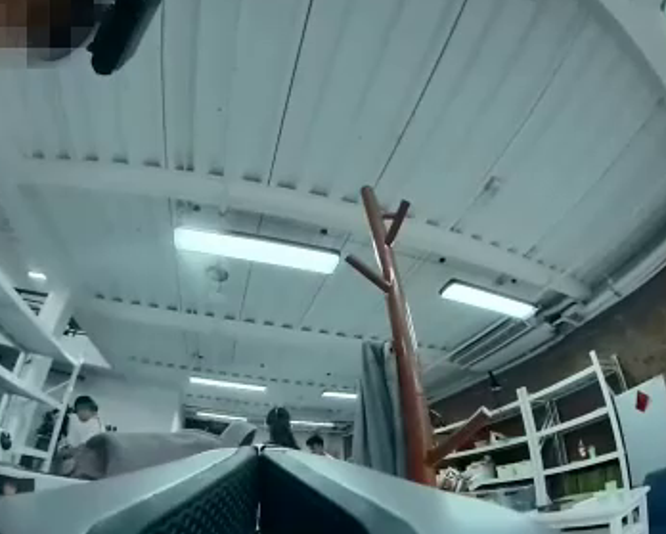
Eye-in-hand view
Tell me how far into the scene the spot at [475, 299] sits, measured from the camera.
2.51m.
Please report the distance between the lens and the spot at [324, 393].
4.35m.
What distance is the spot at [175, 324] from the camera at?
3.00m.
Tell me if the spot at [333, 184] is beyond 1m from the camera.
Yes.
